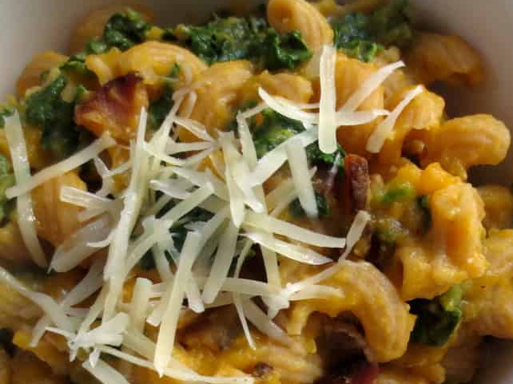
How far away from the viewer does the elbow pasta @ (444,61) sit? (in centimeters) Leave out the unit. 26.0
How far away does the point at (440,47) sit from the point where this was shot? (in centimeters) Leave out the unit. 26.0
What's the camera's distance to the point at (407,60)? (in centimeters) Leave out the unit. 26.4
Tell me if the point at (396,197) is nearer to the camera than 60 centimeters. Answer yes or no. yes
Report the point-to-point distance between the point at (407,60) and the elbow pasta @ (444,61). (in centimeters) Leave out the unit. 0.9
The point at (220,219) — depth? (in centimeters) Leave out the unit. 22.9
